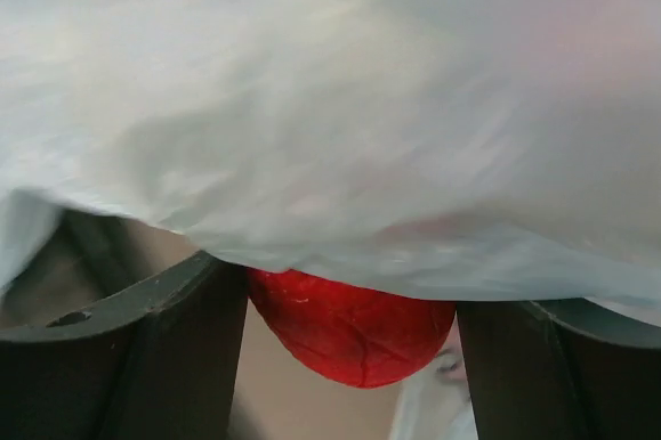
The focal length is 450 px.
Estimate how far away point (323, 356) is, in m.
0.118
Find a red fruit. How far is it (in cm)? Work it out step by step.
Location: (361, 336)
Endpoints: (261, 316), (437, 351)
Size in the image = sqrt((437 - 261)**2 + (351 - 316)**2) = 179 px
True size ~ 4.9 cm
Distance from the camera = focal length * true size / size in the image = 450 * 4.9 / 179 = 12.3 cm
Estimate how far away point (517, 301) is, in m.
0.089
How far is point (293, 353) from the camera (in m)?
0.125
